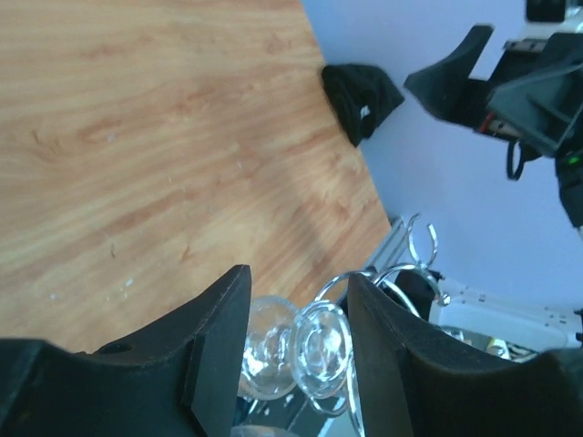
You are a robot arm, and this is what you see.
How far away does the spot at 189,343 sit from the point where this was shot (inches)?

Roughly 2.9 in

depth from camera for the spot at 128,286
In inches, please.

Roughly 15.6 in

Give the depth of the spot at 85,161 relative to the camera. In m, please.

Roughly 0.389 m

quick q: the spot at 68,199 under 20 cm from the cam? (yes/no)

No

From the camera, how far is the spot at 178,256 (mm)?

Roughly 448 mm

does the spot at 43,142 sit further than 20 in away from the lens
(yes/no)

No

